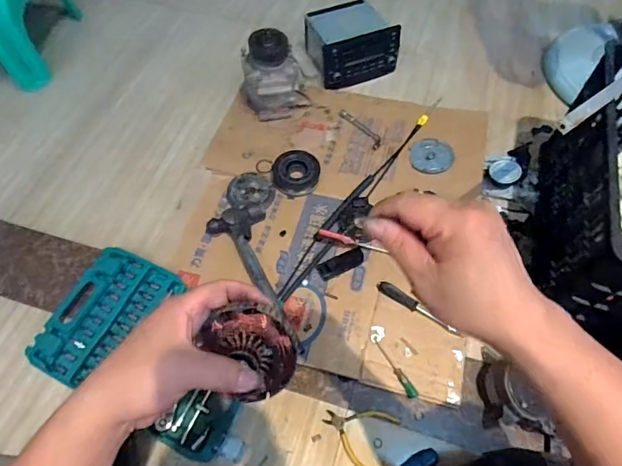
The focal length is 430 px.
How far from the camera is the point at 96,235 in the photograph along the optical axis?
95.3 centimetres

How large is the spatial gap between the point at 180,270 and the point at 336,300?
319 millimetres

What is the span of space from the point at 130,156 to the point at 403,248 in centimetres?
95.8

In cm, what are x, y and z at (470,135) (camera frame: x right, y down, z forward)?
(38.1, -23.3, 103.9)

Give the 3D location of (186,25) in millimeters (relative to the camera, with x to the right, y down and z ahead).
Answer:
(-389, -650, 1359)

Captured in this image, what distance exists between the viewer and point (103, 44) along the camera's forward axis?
4.389ft

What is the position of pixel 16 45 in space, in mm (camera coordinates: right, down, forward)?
(-787, -502, 1159)

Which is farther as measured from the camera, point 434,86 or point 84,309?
point 434,86

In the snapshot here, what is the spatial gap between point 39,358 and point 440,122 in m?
0.99

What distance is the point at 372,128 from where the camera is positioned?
1.07 metres

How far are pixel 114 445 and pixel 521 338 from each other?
0.901 feet

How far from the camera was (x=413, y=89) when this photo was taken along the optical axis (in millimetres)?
1182

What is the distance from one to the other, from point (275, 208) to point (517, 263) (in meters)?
0.71

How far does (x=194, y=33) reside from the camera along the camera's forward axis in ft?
4.40

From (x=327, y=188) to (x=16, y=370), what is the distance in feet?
2.29

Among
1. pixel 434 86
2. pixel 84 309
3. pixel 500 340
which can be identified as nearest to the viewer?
pixel 500 340

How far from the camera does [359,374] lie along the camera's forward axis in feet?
2.52

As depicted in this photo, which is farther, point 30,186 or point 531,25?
point 531,25

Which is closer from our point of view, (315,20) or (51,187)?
(51,187)

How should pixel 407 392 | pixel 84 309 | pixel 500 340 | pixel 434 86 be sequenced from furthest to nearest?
pixel 434 86 → pixel 84 309 → pixel 407 392 → pixel 500 340

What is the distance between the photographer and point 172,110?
3.791 feet

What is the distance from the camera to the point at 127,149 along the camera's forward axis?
1090mm

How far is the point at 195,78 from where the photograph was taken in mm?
1217
